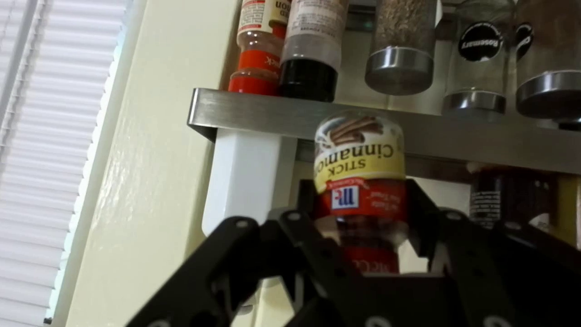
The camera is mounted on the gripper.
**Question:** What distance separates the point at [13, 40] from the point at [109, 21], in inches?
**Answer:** 4.8 inches.

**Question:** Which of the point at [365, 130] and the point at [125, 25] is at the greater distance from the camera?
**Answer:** The point at [125, 25].

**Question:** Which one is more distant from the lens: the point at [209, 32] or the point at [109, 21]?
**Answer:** The point at [109, 21].

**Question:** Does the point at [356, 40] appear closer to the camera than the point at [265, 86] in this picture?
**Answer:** No.

